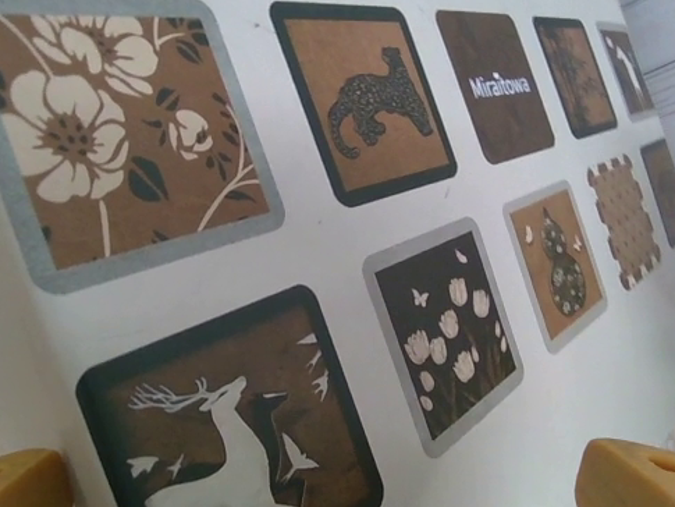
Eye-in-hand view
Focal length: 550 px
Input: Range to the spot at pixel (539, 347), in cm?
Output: 15.6 centimetres.
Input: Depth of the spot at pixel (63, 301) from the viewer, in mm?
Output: 79 millimetres.
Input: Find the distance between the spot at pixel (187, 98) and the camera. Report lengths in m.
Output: 0.100 metres.
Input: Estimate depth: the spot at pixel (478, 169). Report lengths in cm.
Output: 15.6 centimetres.
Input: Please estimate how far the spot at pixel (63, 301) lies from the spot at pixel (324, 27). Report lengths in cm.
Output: 8.6 centimetres.
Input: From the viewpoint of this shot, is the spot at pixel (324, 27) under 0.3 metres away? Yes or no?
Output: Yes.
